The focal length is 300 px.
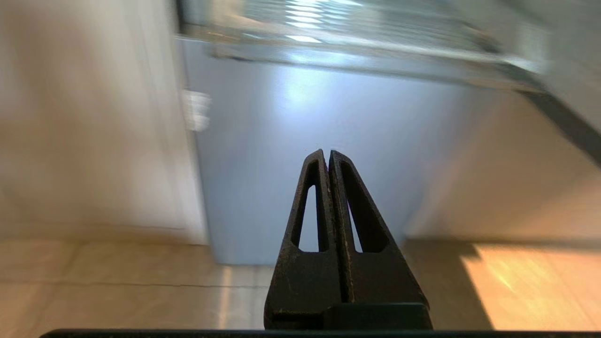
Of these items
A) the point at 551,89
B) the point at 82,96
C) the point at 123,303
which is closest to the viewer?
the point at 551,89

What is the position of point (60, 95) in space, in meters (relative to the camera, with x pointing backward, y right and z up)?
(-0.675, -0.530, 0.156)

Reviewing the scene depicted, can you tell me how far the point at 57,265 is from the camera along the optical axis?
1012mm

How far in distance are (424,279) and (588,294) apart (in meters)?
0.642

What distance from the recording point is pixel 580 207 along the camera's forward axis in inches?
41.89

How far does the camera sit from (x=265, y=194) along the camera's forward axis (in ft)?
2.650

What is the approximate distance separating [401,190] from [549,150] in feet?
1.441

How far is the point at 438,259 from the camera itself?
1199 millimetres

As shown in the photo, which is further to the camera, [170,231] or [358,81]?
[170,231]

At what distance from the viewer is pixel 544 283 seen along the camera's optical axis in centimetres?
117.1

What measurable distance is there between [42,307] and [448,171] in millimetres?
1242

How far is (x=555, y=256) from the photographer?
1267 millimetres

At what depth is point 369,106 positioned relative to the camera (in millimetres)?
632

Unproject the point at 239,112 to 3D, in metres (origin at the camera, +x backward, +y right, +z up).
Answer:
(-0.626, -0.125, 0.111)

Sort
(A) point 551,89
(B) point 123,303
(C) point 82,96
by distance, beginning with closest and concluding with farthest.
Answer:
(A) point 551,89 → (C) point 82,96 → (B) point 123,303

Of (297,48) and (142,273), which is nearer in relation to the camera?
(297,48)

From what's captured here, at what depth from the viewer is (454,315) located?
3.441ft

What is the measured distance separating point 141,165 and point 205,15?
469mm

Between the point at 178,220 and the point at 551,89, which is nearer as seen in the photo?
the point at 551,89

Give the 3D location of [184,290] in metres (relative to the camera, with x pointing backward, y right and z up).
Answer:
(-1.006, -0.384, -0.408)

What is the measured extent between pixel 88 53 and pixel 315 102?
46.5 centimetres

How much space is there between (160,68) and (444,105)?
601 mm

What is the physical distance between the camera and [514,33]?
1.668 ft
